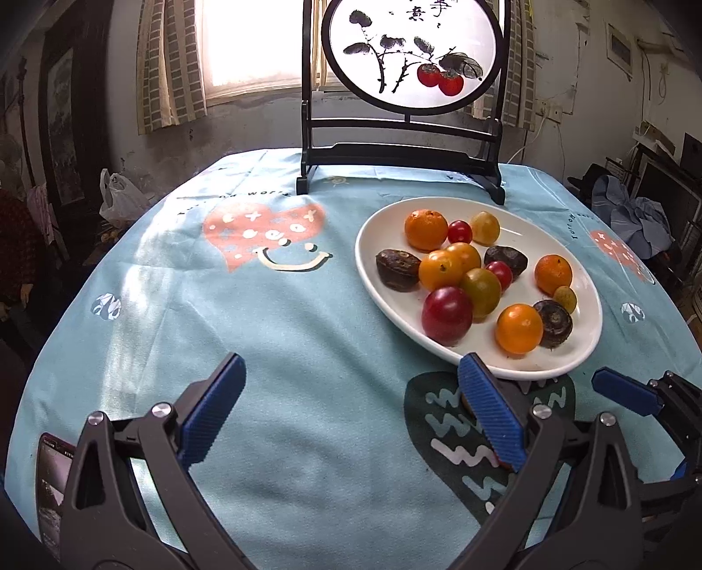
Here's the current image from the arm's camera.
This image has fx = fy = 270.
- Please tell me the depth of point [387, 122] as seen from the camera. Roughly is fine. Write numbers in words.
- four hundred one millimetres
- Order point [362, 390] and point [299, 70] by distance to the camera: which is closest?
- point [362, 390]
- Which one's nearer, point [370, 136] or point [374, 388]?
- point [374, 388]
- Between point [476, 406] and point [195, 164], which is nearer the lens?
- point [476, 406]
